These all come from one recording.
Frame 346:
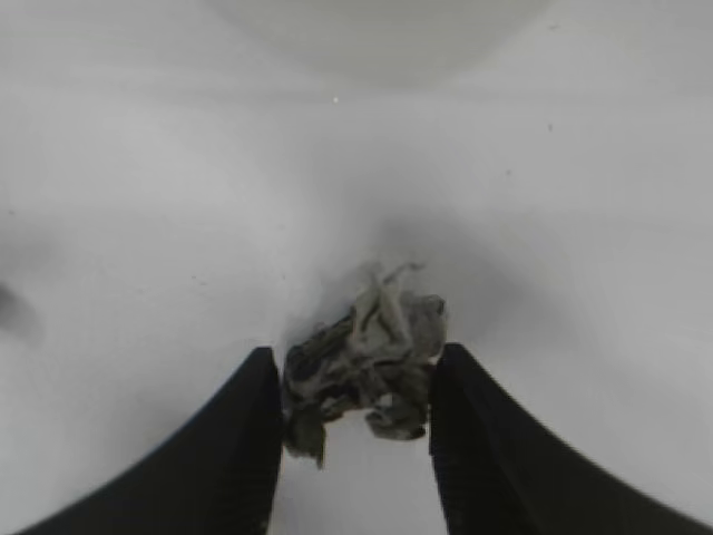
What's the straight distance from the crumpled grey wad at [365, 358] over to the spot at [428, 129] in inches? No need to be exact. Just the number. 2
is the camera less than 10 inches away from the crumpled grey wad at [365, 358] yes
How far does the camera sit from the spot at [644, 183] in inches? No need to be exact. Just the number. 5
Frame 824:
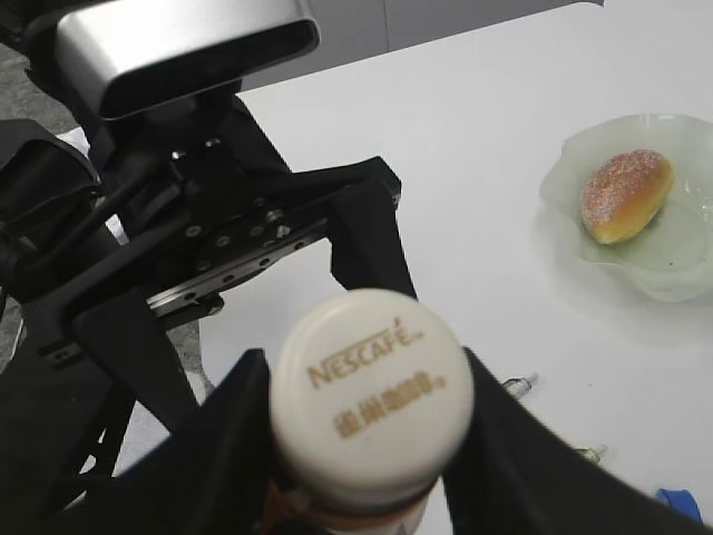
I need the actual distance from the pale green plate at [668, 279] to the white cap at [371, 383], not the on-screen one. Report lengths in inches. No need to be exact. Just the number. 20
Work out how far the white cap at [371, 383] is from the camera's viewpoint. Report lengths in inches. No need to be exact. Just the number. 3
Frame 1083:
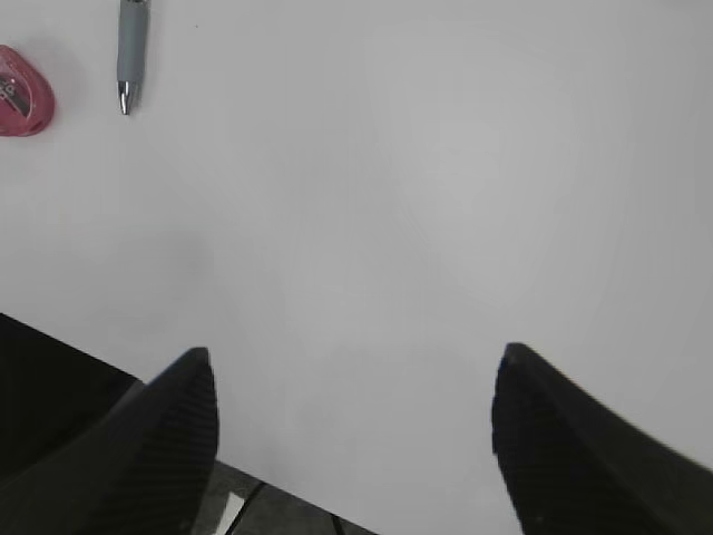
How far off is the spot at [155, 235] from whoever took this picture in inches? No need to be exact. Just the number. 12
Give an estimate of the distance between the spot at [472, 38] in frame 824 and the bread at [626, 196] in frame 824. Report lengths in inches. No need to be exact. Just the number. 15
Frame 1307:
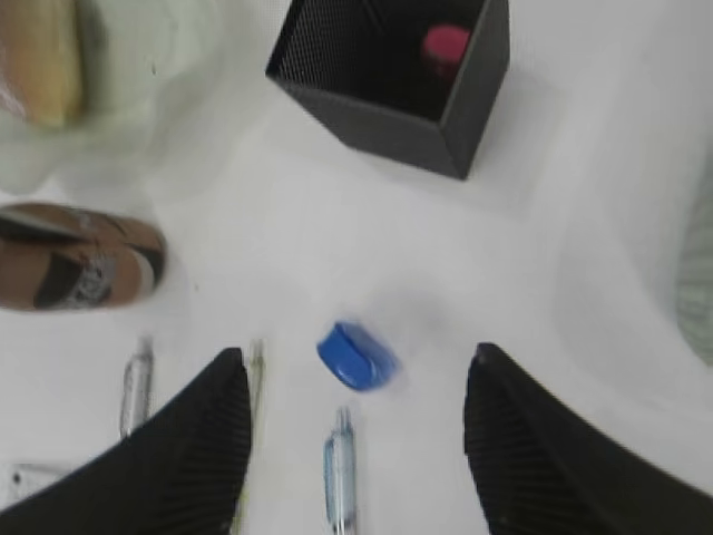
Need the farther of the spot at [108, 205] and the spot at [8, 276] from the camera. spot at [108, 205]
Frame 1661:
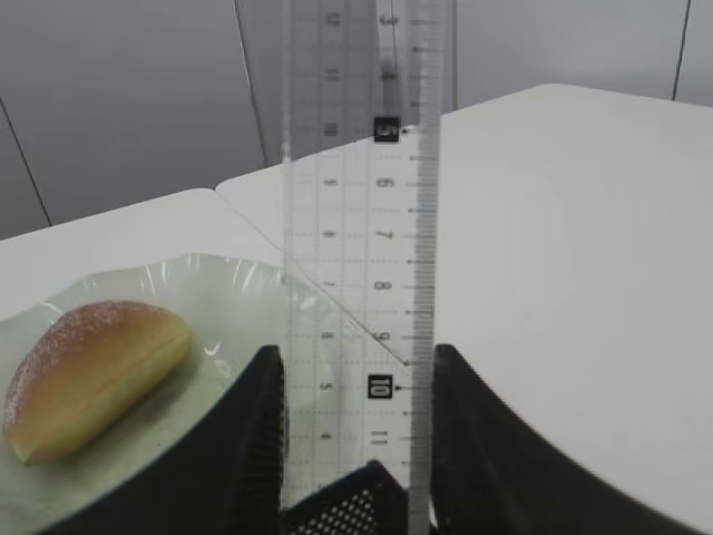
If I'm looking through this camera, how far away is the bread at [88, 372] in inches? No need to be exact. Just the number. 12
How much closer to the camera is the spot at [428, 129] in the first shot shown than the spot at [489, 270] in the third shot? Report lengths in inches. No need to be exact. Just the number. 8
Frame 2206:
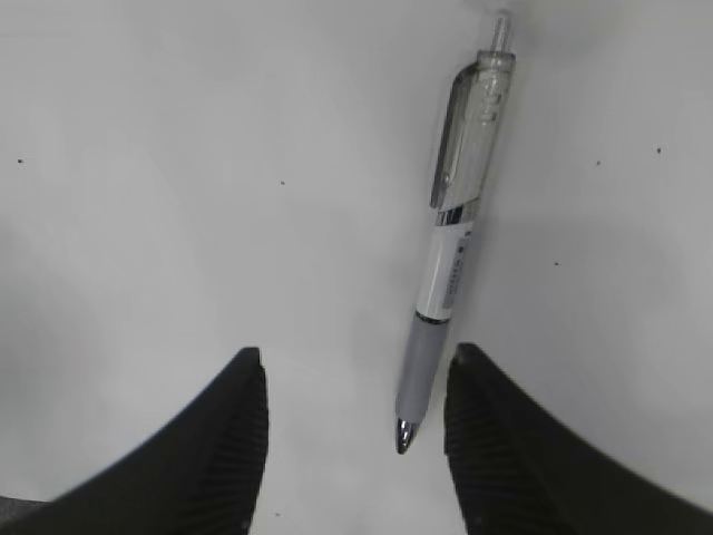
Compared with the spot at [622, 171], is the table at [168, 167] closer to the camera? no
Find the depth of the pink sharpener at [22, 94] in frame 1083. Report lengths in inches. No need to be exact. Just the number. 10
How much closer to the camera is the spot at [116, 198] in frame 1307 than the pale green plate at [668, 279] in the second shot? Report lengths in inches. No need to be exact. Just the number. 7
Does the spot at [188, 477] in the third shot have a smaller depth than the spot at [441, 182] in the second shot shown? yes
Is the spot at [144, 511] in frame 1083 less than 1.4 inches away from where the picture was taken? no
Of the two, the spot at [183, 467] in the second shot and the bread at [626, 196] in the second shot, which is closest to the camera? spot at [183, 467] in the second shot
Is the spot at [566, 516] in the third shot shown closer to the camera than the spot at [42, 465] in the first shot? yes
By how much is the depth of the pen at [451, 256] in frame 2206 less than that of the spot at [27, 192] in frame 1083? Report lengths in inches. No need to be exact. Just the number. 5
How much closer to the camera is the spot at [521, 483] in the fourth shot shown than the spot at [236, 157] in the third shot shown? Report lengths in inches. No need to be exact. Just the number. 8
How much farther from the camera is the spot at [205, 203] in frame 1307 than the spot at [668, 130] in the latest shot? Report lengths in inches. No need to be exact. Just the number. 7
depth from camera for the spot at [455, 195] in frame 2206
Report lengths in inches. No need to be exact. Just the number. 7
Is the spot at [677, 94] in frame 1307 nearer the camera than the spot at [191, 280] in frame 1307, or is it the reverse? spot at [677, 94] in frame 1307
